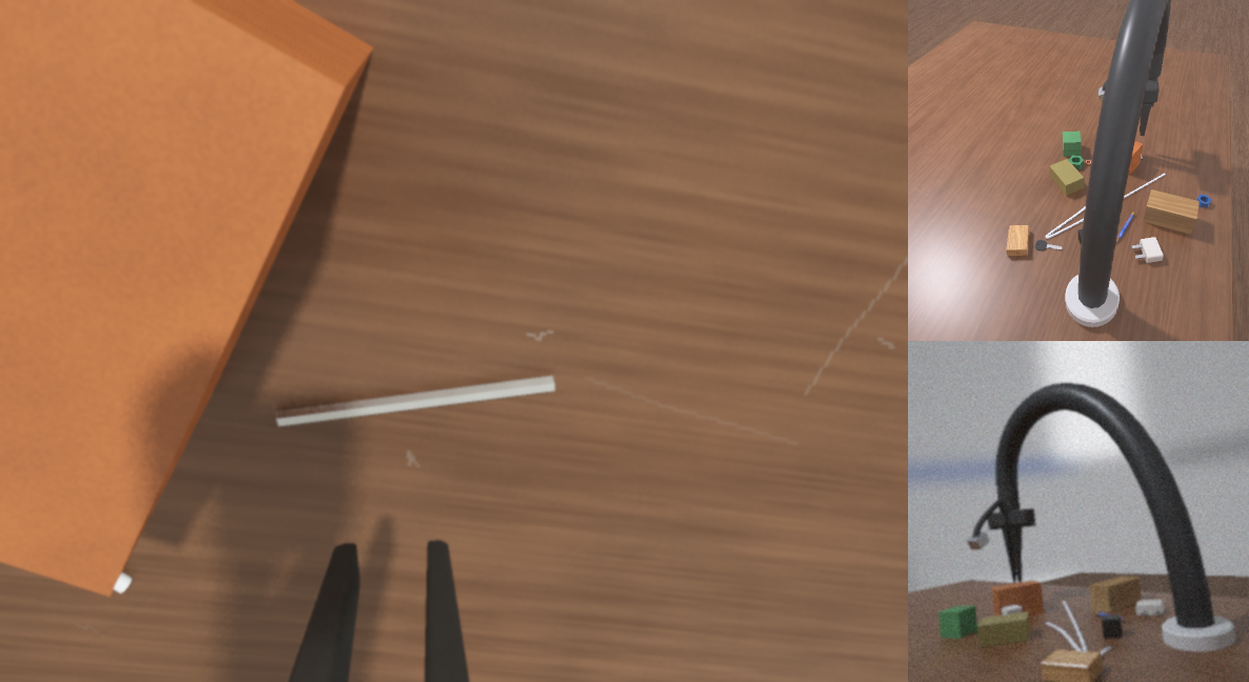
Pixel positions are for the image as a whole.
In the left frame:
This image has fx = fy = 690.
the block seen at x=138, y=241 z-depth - 3 inches.
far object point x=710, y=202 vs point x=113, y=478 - Point x=710, y=202.
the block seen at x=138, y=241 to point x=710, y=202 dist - 5 inches.
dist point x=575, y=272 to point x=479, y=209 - 1 inch.
